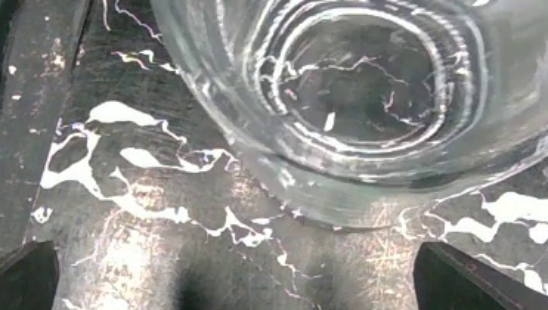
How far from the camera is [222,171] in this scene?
0.793 ft

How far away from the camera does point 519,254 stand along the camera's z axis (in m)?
0.237

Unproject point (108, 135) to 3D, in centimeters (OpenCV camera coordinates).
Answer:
(-6.4, -0.8, 24.4)

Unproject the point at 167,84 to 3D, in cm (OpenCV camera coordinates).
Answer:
(-4.2, -2.7, 24.8)

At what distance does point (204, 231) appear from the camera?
0.237m

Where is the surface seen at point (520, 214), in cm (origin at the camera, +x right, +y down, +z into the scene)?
(9.1, 2.2, 24.0)

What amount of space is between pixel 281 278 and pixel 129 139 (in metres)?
0.078

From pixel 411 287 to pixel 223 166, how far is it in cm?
8.2

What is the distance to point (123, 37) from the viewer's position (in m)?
0.252

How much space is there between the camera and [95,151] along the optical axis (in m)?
0.243

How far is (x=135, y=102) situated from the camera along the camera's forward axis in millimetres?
247

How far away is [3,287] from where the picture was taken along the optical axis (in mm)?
115

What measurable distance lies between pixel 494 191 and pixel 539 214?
1.8 cm

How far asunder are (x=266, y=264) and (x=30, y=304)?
0.116 m

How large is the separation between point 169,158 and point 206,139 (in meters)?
0.016

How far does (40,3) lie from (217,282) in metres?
0.135

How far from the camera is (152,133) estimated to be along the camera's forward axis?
244 millimetres

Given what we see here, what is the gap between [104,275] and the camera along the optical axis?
0.234 m
